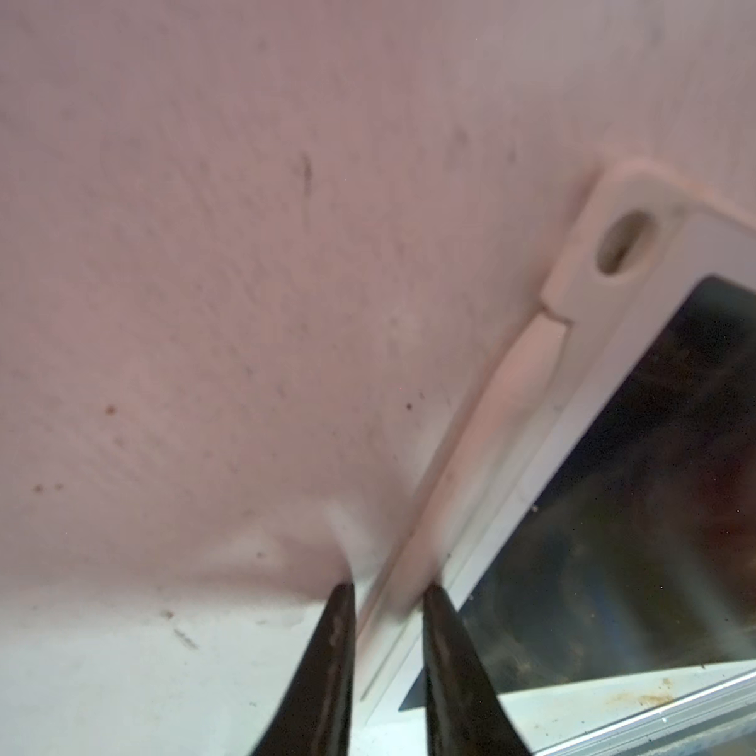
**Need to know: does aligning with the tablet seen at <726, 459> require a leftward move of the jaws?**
no

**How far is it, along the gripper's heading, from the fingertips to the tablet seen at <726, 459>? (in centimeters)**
The tablet seen at <726, 459>: 1.0 centimeters.

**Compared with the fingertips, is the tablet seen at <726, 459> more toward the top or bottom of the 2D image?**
The tablet seen at <726, 459> is closer to the top edge than the fingertips.

